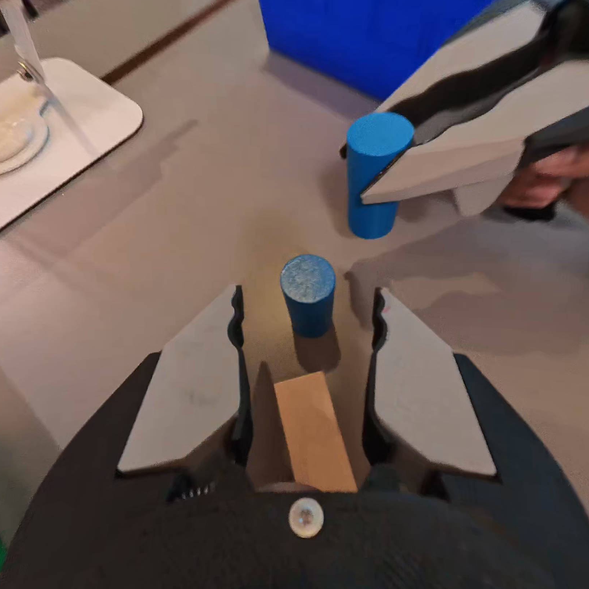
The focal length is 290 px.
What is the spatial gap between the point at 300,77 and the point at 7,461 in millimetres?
403

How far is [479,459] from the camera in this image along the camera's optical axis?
58 mm

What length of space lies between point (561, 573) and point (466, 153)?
0.13 meters

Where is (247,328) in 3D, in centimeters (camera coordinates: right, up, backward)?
(-3.2, -2.6, -21.0)

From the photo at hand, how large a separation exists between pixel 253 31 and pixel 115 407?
0.44 metres

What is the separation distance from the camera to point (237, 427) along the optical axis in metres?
0.07

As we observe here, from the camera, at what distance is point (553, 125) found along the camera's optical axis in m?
0.11

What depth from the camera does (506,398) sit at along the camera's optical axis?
0.18m

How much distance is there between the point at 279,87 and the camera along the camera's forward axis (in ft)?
1.04

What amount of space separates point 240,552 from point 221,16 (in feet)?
1.66

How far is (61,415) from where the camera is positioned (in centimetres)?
19.4

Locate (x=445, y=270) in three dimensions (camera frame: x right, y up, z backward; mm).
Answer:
(116, 17, -217)

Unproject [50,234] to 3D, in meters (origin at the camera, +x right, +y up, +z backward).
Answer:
(-0.200, 0.047, -0.258)

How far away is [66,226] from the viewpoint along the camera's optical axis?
260 millimetres

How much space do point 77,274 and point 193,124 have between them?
0.583ft

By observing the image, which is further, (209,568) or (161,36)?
(161,36)

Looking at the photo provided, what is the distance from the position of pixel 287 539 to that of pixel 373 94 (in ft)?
1.17

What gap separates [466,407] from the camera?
70mm

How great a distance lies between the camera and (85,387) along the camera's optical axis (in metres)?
0.20

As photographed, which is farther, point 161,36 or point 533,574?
point 161,36
